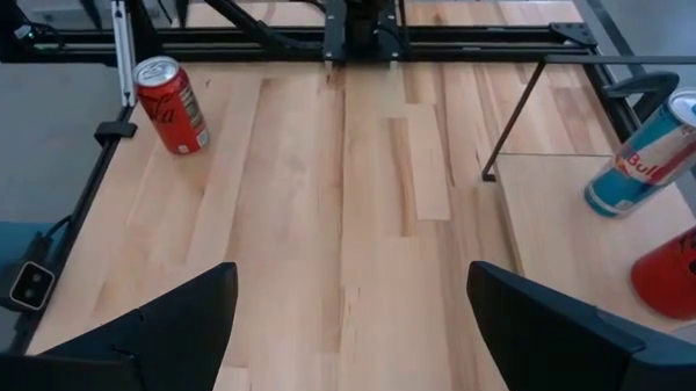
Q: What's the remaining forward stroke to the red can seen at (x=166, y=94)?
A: 37.2 centimeters
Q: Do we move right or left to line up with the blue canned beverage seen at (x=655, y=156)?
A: right
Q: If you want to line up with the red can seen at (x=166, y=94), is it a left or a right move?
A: left
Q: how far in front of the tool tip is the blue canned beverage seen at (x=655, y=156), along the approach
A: 23.3 centimeters
